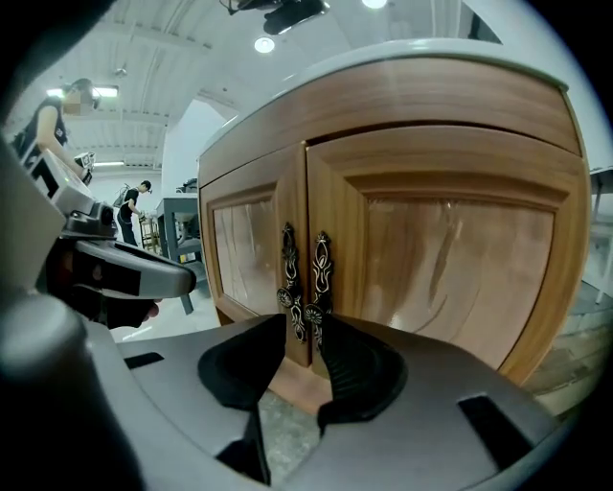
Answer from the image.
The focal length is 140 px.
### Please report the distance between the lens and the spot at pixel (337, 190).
Depth: 4.4 in.

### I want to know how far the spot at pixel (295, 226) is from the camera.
5.4 in, roughly.

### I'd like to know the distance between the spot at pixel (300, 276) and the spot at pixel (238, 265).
The distance is about 5.3 in.

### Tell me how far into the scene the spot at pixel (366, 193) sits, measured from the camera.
The camera is 4.1 in from the spot at pixel (366, 193).

